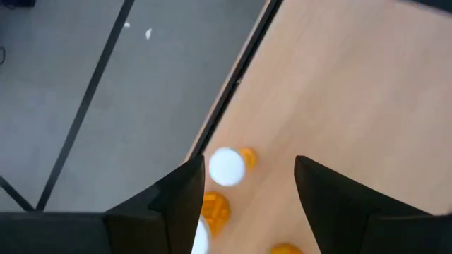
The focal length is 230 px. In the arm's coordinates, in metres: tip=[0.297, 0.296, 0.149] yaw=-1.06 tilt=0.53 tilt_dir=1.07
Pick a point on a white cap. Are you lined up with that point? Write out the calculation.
White cap: pixel (227, 163)
Spot straight below the gripper: (273, 160)
Offset right in the picture: about -0.024 m
Offset up in the picture: about 0.001 m
Picture right, in the arm's axes = (cos(yaw), sin(yaw)) = (cos(-1.06), sin(-1.06)) = (0.489, -0.872)
Picture up, in the arm's axes = (-sin(yaw), cos(yaw)) = (0.872, 0.489)
Move = offset right * picture right + offset up * picture up = -0.024 * (0.489, -0.872) + 0.001 * (0.872, 0.489) = (-0.011, 0.021) m
Target = tip + move = (0.297, 0.296) + (-0.011, 0.021) = (0.286, 0.317) m
Distance to move = sqrt((-0.011)^2 + 0.021^2) = 0.024 m
Lined up (within 0.02 m)? 0.024 >= 0.02, so no
